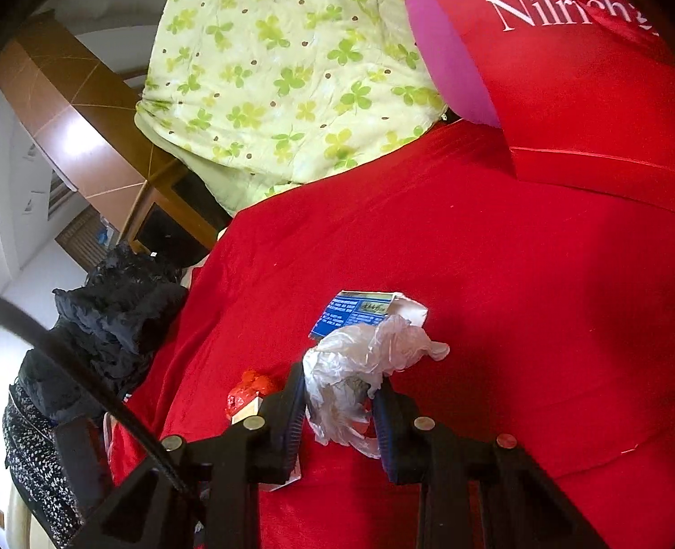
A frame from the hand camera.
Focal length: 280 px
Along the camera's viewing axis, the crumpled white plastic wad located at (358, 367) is 0.10 metres out.
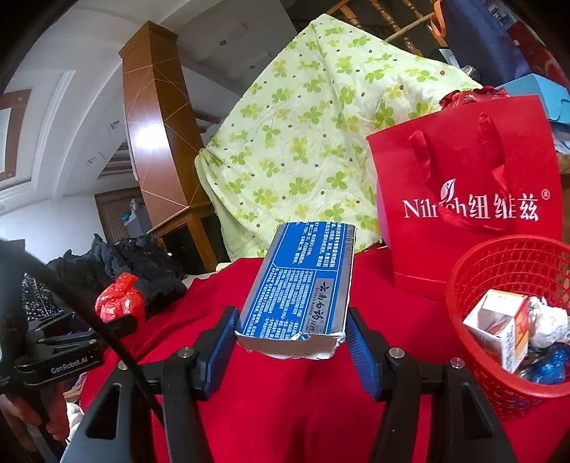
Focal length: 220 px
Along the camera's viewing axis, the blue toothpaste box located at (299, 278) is 0.12 metres out.
